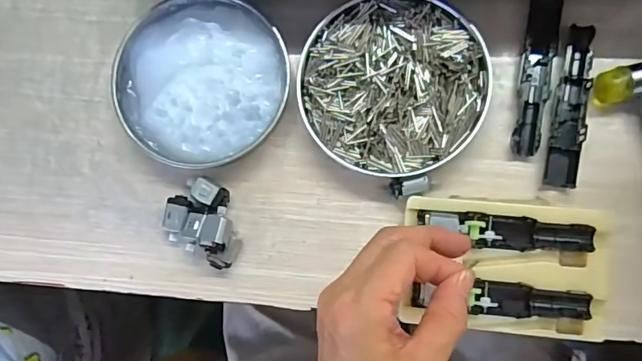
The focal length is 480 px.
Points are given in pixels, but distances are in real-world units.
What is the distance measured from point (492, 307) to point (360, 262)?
12.6cm

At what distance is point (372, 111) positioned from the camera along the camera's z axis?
0.358 meters

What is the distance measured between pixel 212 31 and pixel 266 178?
0.116 meters

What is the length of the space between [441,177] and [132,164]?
0.242 m

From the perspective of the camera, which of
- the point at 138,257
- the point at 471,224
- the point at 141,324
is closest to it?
the point at 471,224

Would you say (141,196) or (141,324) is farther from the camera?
(141,324)

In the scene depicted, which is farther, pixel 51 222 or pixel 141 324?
pixel 141 324

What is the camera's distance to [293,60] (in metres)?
0.368

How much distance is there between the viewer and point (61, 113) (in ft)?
1.310

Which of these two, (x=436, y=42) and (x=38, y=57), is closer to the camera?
(x=436, y=42)

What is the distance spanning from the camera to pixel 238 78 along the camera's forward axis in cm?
36.9

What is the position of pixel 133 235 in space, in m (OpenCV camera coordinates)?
(-0.147, 0.044, 0.378)

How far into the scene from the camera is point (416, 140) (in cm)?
35.7

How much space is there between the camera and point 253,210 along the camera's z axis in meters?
0.372

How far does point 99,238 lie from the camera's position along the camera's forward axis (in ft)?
1.239

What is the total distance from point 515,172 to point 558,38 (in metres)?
0.104

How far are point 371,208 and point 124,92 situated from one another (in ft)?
0.695

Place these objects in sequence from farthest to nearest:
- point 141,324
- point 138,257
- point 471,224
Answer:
1. point 141,324
2. point 138,257
3. point 471,224

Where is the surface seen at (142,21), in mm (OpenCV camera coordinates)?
(-138, -121, 387)

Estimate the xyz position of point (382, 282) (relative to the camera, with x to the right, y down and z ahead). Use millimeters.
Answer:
(31, 52, 239)

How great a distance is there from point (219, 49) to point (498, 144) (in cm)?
22.0

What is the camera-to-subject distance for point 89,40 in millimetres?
411

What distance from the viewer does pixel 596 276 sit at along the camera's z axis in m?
0.332
